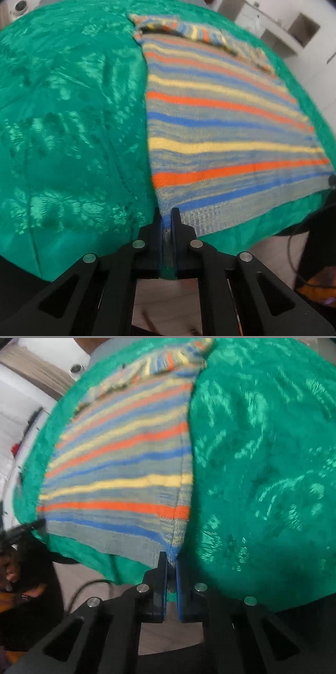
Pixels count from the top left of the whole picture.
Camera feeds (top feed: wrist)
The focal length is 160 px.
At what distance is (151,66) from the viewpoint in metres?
0.15

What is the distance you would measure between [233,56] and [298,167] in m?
0.24

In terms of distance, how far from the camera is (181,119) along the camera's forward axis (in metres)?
0.14

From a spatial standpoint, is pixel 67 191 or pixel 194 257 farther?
pixel 67 191

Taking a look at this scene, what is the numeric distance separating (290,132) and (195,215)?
0.721ft

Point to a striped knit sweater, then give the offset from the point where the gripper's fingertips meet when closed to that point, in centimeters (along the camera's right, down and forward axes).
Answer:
(219, 135), offset (5.2, -7.0, 1.6)

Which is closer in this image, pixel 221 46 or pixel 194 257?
pixel 194 257

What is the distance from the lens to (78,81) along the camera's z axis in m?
0.13

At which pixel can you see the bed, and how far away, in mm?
[46,124], 108 mm

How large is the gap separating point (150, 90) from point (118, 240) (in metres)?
0.14

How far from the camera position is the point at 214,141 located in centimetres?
14.2

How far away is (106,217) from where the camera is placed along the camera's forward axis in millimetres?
109

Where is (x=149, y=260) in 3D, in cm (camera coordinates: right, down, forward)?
(-0.8, 4.3, 6.5)

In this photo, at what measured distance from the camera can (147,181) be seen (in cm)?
12.1

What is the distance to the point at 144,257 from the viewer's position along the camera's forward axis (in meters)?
0.07

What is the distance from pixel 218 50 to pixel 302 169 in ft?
0.85

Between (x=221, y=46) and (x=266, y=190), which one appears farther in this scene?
(x=221, y=46)

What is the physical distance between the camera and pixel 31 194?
92 millimetres

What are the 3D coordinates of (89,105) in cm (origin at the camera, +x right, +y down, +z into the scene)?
(-7.0, -5.7, 12.4)
